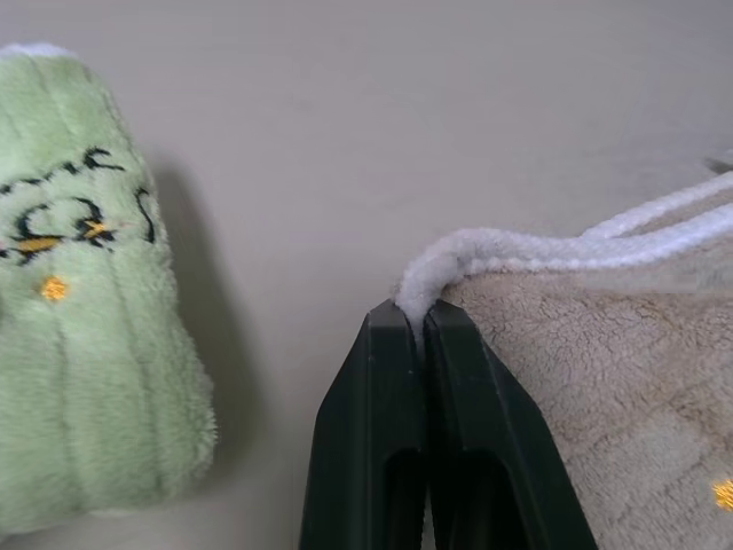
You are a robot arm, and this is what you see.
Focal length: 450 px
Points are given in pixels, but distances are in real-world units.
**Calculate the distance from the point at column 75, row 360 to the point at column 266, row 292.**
around 7.7 centimetres

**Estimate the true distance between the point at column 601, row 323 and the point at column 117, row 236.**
around 12.1 centimetres

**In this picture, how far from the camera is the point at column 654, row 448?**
around 9.5 centimetres

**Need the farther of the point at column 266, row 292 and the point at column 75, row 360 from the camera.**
the point at column 266, row 292

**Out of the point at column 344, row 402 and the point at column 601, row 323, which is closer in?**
the point at column 344, row 402

